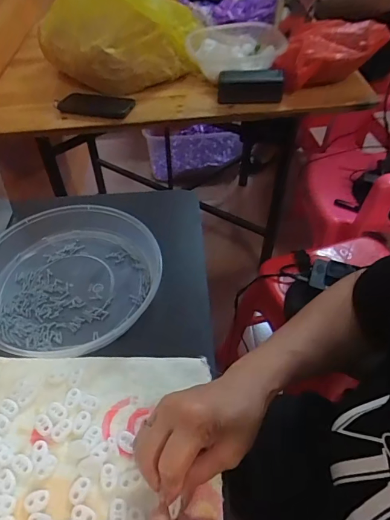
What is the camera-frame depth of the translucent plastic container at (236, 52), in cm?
85.8
